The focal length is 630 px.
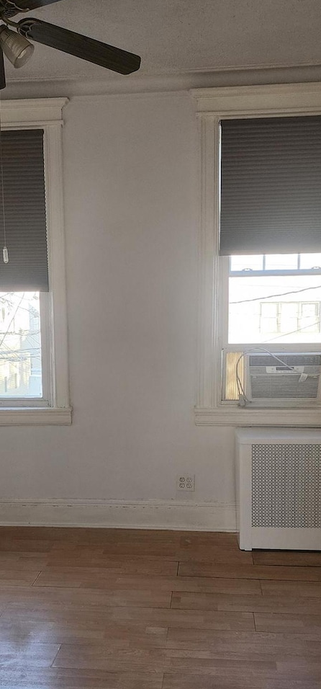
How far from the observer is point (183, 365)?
4077mm

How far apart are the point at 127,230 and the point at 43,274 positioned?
612mm

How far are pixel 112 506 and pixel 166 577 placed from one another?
85 cm

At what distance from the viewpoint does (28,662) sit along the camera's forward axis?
252cm

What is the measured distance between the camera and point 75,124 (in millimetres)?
4078

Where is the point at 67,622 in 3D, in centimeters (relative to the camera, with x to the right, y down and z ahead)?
(-44, 130, 287)

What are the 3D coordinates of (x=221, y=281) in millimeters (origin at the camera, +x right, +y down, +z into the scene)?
(383, -393, 4075)

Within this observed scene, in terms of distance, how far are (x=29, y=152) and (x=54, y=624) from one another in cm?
283

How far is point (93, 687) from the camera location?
234cm

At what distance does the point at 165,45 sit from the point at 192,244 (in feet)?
3.64

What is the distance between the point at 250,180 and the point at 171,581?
241 centimetres

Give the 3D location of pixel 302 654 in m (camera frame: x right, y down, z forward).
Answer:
(0.60, 1.30, 2.60)

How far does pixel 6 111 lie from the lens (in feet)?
13.5

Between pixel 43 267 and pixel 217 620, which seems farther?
pixel 43 267

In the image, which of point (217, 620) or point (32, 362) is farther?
point (32, 362)

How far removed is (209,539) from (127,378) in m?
1.15

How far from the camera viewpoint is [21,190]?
4.11m

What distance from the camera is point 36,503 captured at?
4164 millimetres

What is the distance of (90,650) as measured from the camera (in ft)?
8.59

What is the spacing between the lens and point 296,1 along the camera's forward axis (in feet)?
10.2
